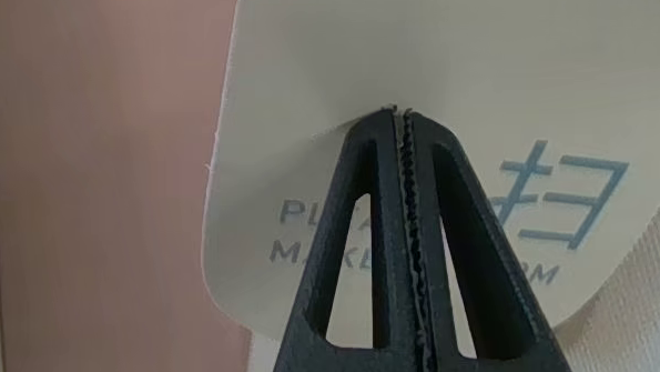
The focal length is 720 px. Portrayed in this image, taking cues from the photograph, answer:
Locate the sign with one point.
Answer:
[437,27]

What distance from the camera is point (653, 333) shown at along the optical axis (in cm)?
16.9

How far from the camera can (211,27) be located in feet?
1.089

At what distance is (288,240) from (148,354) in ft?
1.133

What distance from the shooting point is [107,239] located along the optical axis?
1.465 feet

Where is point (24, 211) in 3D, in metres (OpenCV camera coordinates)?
(-0.218, 0.018, 0.509)

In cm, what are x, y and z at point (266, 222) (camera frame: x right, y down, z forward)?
(-1.3, 0.7, 14.2)

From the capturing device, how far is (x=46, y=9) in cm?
41.8

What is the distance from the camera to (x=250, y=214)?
5.57 inches

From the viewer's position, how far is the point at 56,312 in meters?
0.521

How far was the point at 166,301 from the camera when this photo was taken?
16.67 inches

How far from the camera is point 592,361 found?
7.15 inches

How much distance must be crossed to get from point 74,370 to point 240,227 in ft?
1.439
